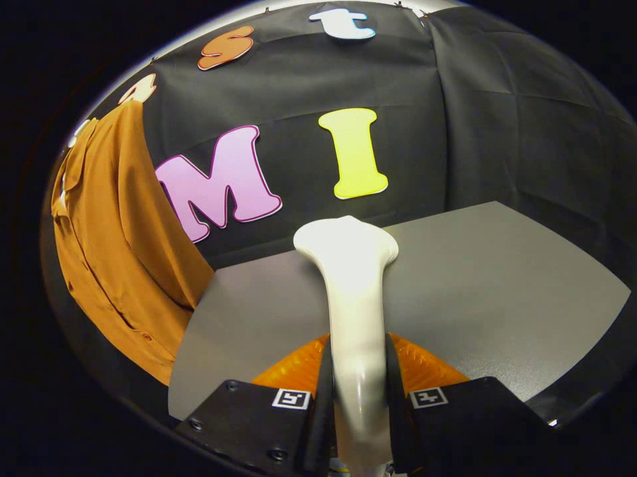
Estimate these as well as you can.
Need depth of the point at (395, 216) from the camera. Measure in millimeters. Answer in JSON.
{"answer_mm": 734}
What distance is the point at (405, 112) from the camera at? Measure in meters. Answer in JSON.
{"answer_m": 0.559}
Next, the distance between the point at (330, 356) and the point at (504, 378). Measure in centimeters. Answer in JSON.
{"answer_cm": 12.8}
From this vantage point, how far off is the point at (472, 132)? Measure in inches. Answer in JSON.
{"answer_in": 20.3}
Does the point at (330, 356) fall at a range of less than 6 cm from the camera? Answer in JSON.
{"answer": false}
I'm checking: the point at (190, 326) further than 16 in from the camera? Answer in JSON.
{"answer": false}
